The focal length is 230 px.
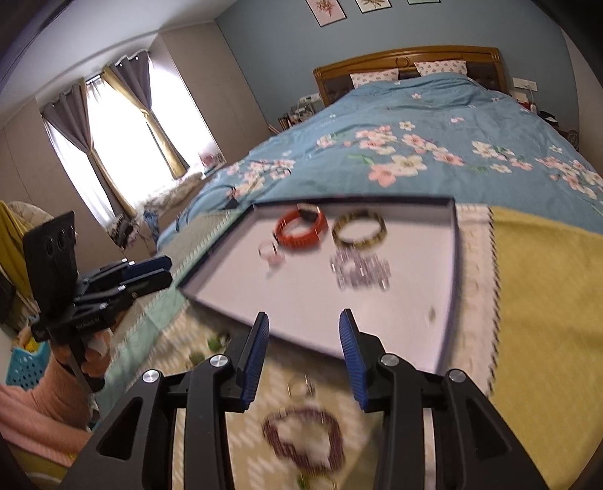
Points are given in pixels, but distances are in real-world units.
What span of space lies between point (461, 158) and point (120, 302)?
713 mm

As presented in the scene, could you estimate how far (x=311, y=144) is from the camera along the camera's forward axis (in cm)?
90.2

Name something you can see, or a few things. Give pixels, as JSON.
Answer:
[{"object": "dark red bead bracelet", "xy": [303, 441]}]

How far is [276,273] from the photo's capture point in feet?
0.873

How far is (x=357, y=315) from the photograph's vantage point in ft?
0.618

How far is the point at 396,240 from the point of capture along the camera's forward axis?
9.15 inches

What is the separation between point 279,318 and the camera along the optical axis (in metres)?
0.217

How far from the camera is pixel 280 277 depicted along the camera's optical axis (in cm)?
25.8

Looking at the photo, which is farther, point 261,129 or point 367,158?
point 261,129

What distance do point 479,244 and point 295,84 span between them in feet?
8.799

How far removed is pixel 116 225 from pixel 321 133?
73.91 inches

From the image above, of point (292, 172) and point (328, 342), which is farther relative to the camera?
point (292, 172)

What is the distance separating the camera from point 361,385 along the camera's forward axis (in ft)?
0.232

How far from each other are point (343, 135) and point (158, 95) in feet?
7.977

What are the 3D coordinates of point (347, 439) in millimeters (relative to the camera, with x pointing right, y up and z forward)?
(30, -119, 118)

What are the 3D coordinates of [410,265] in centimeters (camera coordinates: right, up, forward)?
(10.2, -0.5, 20.2)

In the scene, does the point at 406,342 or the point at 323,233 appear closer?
the point at 406,342

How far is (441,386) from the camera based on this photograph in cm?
6.4
